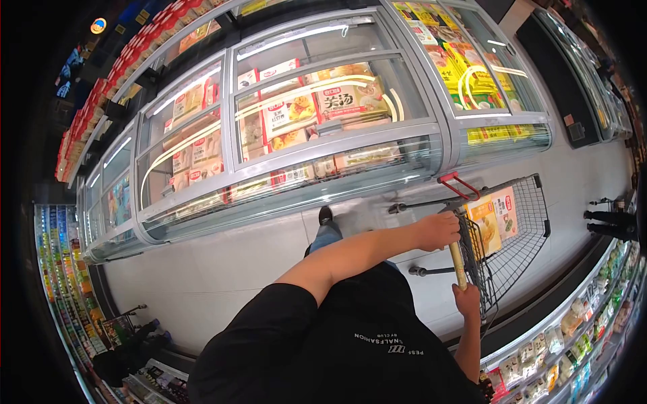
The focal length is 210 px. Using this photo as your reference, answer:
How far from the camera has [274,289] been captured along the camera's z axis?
27.6 cm

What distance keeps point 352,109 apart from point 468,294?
822 millimetres

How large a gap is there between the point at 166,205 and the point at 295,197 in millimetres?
622

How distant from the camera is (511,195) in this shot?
2.820 ft

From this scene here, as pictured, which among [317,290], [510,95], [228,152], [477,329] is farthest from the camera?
[510,95]

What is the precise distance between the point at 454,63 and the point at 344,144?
0.807 m

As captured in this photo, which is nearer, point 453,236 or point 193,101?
point 453,236

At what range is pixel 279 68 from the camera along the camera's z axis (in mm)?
813

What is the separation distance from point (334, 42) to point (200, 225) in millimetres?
1232

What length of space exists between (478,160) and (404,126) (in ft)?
1.692

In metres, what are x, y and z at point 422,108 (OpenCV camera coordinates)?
(0.288, -0.347, 0.612)

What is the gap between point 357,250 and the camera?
36.7cm

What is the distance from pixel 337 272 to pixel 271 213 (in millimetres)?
795

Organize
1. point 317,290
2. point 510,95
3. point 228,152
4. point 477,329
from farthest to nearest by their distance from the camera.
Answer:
point 510,95, point 228,152, point 477,329, point 317,290

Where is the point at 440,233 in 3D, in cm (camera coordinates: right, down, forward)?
(24.2, 5.8, 44.7)

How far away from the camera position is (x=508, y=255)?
840 millimetres

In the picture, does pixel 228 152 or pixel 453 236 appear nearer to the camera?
pixel 453 236

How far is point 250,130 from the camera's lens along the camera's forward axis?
0.891 m

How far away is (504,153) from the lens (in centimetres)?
79.5

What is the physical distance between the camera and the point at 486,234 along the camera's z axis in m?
0.840

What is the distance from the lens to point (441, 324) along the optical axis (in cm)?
141.0

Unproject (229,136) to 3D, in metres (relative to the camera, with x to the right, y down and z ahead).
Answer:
(-0.396, -0.265, 0.640)

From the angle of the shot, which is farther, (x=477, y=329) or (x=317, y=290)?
(x=477, y=329)
